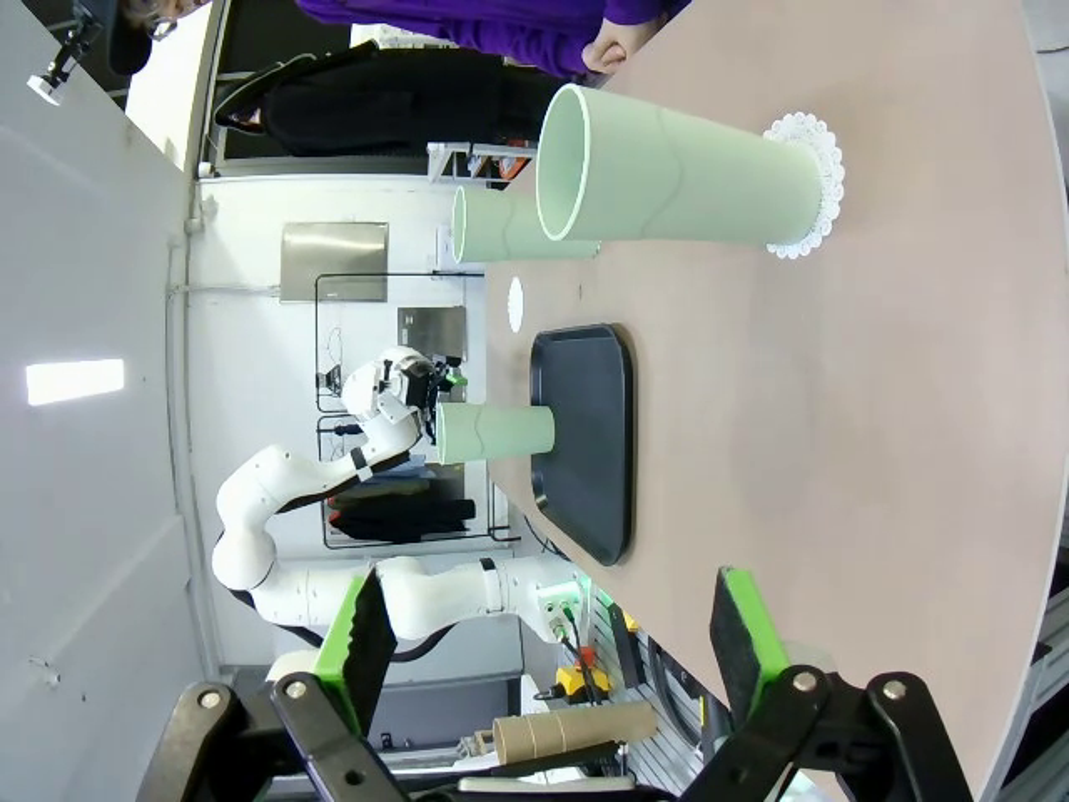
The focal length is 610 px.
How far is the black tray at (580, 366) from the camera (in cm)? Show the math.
True size ~ 26.3 cm
Edges: (581, 328), (581, 547)
Size in the image = 547 - 328 = 219 px
Distance = focal length * true size / size in the image = 610 * 26.3 / 219 = 73.3 cm
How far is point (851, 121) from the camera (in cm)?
29.0
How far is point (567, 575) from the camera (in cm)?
114.9
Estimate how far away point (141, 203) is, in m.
2.985
